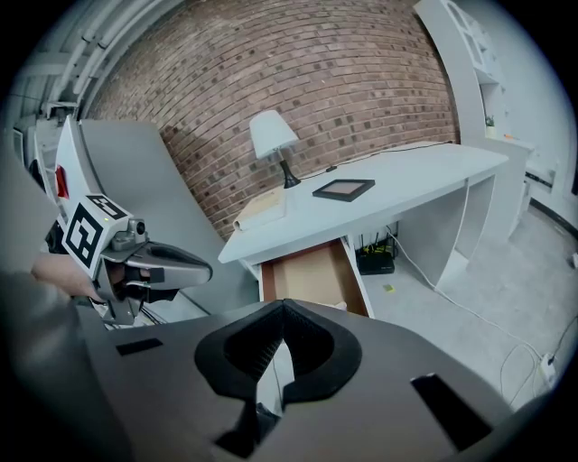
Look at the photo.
Estimate, in the real 3D scene, the distance from the spot at (208, 291) to the spot at (302, 128). Round it. 40 inches
Give the depth of the spot at (176, 193) relative to the camera. Round it. 25 inches
Give the depth of the spot at (386, 134) relative to the camera. Round it. 25 inches
Work out how far the spot at (191, 147) is from the camera's viewpoint. Round it. 26 inches
Measure the straight-line distance from the spot at (176, 193) to the spot at (386, 134). Round it. 51 inches
Taking depth into account, what's the distance between the spot at (328, 113) and the spot at (191, 147)? Round it. 33 inches
